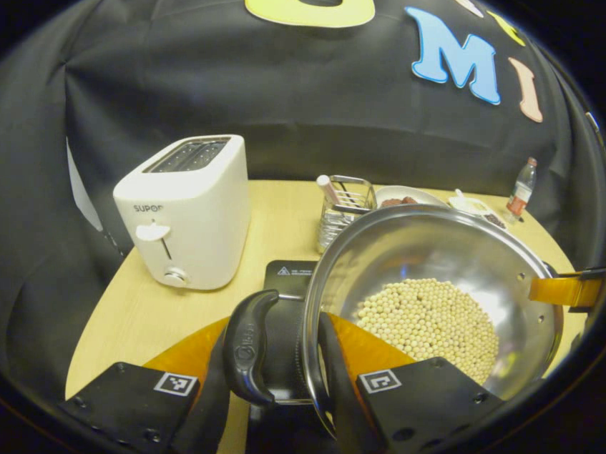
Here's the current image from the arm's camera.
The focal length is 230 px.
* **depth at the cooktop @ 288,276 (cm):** 25.4
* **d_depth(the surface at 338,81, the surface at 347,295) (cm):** 21.7
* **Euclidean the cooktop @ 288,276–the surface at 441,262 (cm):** 18.5
